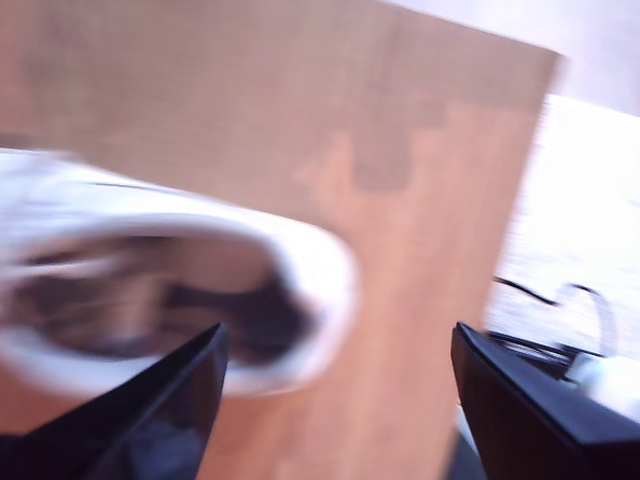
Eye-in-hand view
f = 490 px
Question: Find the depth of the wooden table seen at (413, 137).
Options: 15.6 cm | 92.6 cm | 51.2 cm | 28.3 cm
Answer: 28.3 cm

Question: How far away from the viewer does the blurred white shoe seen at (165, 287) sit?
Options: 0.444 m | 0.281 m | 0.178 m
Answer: 0.281 m

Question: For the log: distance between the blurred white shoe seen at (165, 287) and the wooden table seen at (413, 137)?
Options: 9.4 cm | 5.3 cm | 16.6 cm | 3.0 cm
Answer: 16.6 cm

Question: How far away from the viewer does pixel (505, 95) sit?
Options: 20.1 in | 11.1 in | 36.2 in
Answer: 11.1 in

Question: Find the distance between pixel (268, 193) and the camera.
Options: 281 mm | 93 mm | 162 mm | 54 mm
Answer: 281 mm

